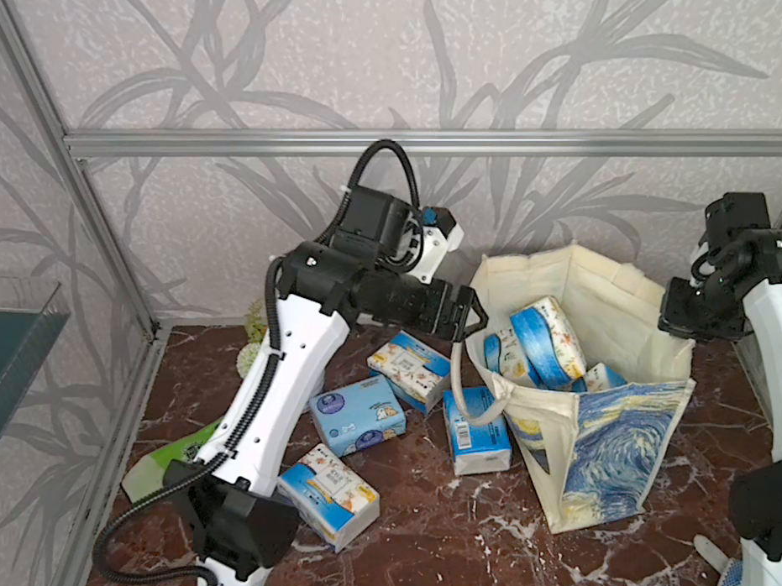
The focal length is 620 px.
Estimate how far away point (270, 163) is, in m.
1.01
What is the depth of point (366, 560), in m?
0.93
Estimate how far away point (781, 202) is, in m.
1.07
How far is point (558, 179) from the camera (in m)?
1.04
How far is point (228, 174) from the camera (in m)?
1.02
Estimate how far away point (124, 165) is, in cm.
100.6
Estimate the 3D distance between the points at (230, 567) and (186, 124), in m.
0.70
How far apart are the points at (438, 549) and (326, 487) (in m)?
0.19
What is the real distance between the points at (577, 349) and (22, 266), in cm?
83.1
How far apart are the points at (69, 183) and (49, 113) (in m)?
0.11
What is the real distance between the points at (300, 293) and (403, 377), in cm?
49.7
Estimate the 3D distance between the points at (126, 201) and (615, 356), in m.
0.87
